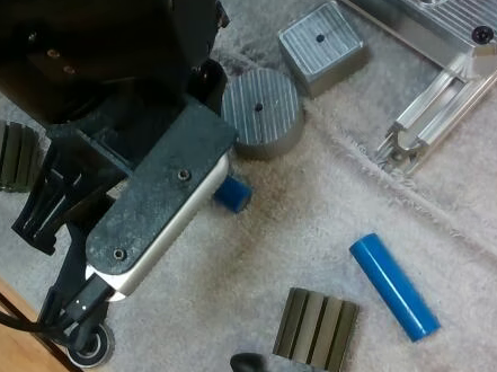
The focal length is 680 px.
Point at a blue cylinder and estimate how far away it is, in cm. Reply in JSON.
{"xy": [381, 267], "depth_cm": 39.5}
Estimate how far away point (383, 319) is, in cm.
40.3
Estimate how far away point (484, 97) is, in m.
0.41
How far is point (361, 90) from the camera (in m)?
0.43
